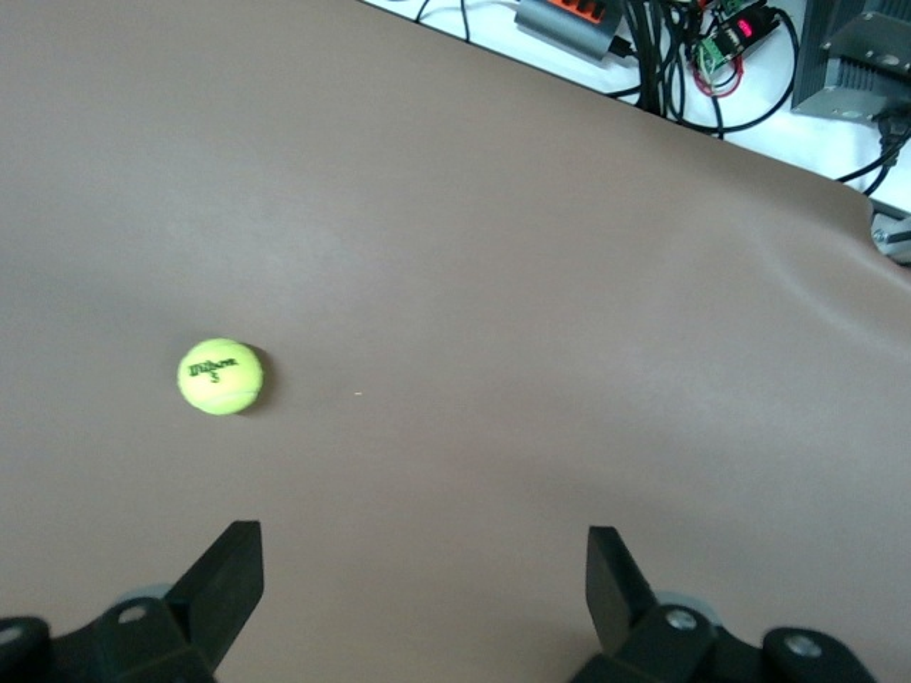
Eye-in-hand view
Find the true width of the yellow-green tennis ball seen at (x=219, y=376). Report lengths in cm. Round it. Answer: About 7 centimetres
